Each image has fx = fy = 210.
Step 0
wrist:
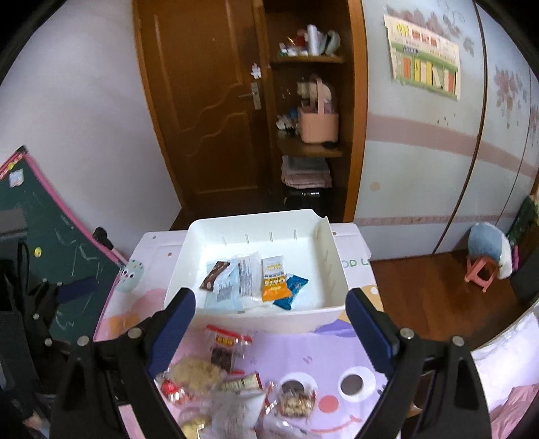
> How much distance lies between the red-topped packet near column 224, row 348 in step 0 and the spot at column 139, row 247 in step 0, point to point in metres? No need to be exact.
0.45 metres.
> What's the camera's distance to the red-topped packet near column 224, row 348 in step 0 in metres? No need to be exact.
0.30 metres.
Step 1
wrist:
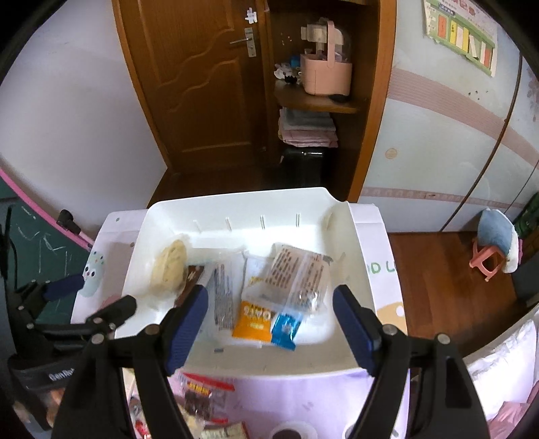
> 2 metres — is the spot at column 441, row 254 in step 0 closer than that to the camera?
Yes.
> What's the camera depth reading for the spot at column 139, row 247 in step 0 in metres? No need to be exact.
0.56 metres.
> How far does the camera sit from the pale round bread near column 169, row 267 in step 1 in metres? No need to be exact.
0.27 metres.
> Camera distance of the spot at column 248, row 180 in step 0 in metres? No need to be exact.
1.58 metres.
